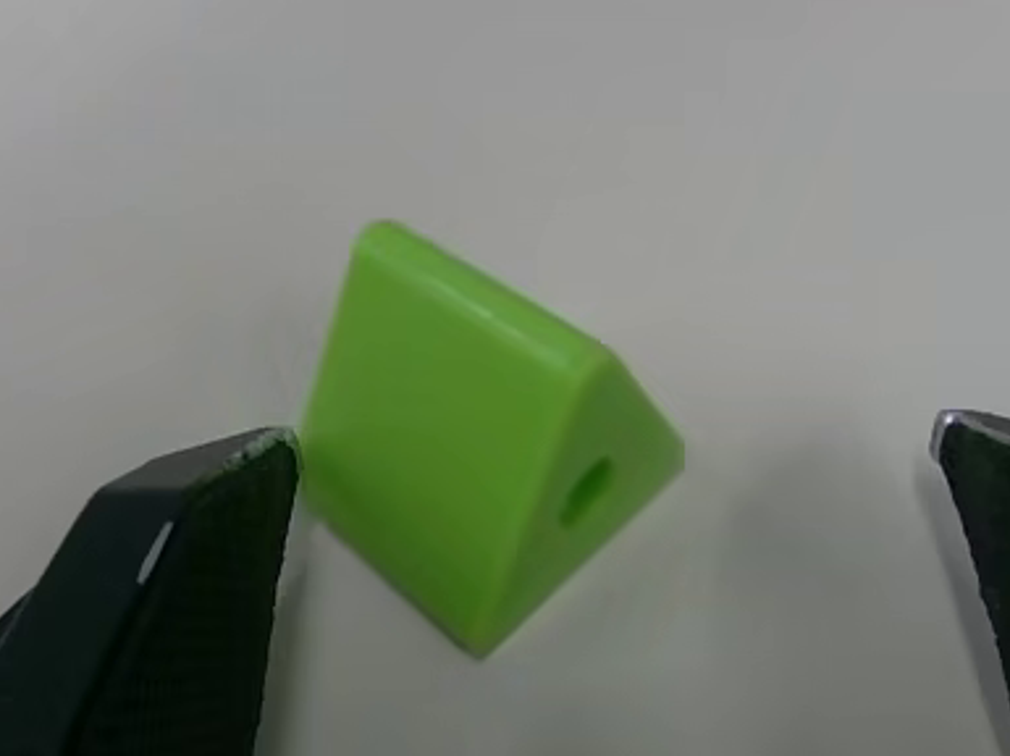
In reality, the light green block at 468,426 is 3.8 cm wide.
